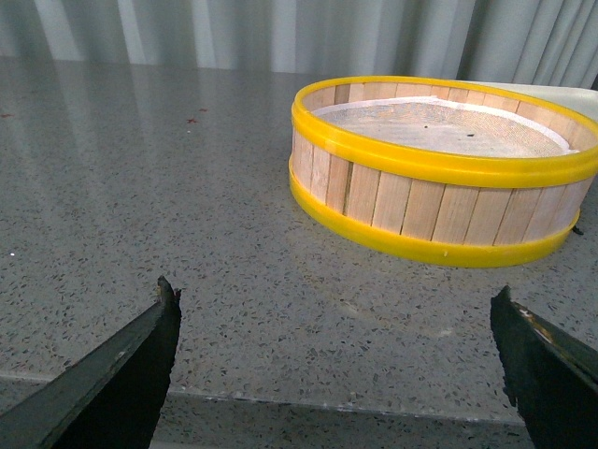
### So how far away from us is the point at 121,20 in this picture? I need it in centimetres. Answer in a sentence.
The estimated depth of the point at 121,20 from the camera is 67.6 cm.

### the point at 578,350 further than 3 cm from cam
Yep

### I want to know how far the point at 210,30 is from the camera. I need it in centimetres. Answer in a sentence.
The estimated depth of the point at 210,30 from the camera is 68.4 cm.

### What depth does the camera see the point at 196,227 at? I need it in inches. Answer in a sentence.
The point at 196,227 has a depth from the camera of 9.7 in.

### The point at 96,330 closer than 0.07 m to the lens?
Nope

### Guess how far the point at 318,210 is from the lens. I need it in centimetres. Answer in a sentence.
Measured from the camera, the point at 318,210 is 25.2 cm away.

